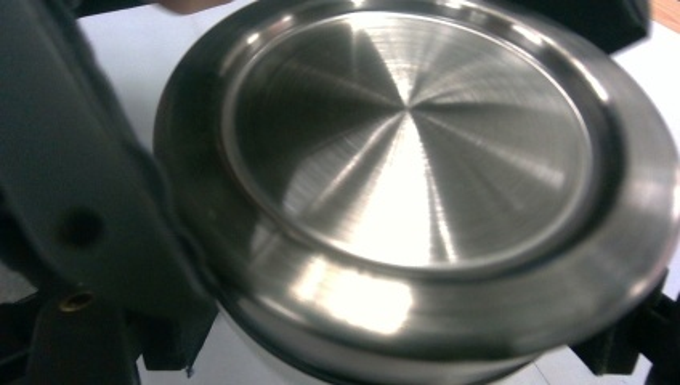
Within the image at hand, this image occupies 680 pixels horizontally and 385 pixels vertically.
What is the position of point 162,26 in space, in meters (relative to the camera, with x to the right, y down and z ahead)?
(-0.170, -0.161, 0.333)

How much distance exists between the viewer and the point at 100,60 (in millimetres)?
305

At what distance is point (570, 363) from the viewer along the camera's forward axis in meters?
0.16

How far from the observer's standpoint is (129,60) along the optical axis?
1.001 ft

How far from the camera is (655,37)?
309mm

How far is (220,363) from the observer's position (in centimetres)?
16.8

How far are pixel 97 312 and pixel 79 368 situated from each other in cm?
1.2

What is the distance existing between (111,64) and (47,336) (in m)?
0.32

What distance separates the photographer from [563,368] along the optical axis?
0.527 feet

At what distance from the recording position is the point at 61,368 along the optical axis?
0.05 m

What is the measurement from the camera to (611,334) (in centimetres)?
7.3

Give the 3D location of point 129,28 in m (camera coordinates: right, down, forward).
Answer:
(-0.201, -0.159, 0.332)

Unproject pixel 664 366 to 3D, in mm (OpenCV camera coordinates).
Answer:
(62, 33, 66)

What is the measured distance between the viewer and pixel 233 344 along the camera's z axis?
0.566 feet
